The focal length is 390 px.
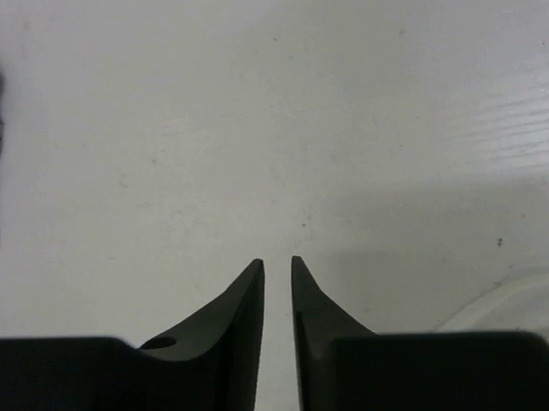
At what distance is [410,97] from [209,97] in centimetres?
13.3

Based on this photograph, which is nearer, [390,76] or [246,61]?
[390,76]

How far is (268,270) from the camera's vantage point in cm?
24.8

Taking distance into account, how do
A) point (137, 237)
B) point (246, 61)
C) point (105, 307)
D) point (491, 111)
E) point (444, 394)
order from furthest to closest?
1. point (105, 307)
2. point (137, 237)
3. point (246, 61)
4. point (491, 111)
5. point (444, 394)

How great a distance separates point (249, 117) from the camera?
0.248 meters

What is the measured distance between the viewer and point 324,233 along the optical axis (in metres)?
0.224

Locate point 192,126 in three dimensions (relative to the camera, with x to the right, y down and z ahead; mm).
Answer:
(-57, -55, 275)

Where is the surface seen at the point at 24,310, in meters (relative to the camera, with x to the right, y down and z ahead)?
(-0.272, 0.115, 0.431)

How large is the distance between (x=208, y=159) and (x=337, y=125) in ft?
0.317

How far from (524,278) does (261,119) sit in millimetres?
165

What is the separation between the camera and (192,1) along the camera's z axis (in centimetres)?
26.7

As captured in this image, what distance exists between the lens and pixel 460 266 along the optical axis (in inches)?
7.26

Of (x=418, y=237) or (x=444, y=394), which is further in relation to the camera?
(x=418, y=237)

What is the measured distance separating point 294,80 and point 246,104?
0.122 feet

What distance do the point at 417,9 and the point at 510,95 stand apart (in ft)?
0.200

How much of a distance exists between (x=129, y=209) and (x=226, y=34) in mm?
156

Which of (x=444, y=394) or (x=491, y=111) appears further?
(x=491, y=111)

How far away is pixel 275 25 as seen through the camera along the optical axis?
0.233 metres

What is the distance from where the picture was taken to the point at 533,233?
16.7cm

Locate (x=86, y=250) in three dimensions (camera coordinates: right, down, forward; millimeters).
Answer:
(-169, 41, 357)

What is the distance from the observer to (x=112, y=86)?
32.0 cm

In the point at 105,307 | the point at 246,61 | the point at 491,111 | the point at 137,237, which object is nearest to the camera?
the point at 491,111

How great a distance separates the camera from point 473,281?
181 mm
